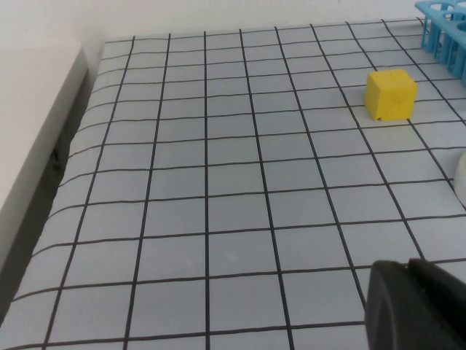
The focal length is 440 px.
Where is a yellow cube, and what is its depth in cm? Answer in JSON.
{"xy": [389, 93], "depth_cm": 43.4}
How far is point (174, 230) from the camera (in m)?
0.349
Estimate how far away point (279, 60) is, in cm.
57.9
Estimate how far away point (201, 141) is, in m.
0.444
